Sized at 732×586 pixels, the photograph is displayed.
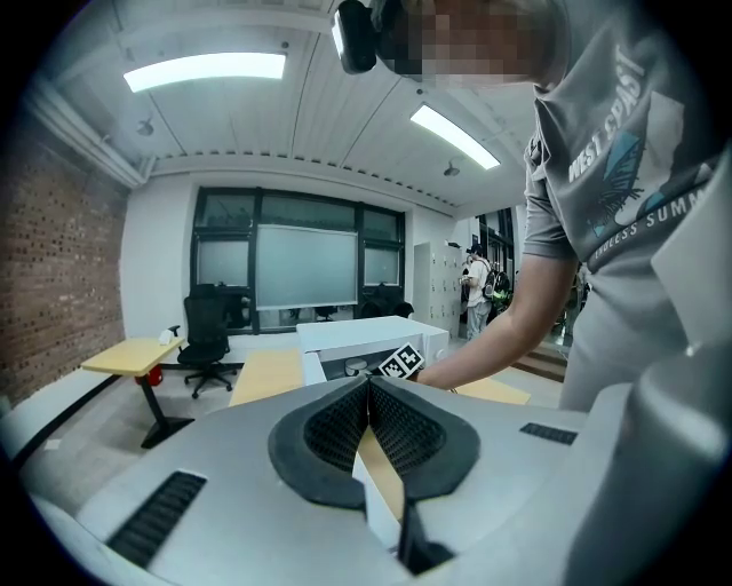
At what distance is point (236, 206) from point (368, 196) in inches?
85.50

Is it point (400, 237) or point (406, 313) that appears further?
point (400, 237)

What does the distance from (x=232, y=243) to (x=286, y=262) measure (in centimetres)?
88.3

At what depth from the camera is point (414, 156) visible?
2002 mm

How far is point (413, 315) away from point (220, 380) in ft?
10.385

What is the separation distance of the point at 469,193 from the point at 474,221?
4.801 feet

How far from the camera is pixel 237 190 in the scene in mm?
2052

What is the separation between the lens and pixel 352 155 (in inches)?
79.62

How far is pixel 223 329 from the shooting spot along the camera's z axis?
1716mm

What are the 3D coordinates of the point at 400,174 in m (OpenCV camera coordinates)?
(0.533, -2.000, 2.482)

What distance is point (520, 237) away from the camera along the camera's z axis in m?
4.261

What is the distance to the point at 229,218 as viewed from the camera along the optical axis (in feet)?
6.793

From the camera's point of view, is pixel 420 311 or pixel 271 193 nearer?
pixel 271 193

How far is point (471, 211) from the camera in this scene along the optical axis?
3.194 metres

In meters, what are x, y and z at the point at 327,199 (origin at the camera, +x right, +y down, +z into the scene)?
(-0.710, -1.674, 2.739)

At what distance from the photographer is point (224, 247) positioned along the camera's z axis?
208.5cm

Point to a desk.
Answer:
(133, 355)

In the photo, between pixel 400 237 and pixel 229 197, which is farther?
pixel 400 237
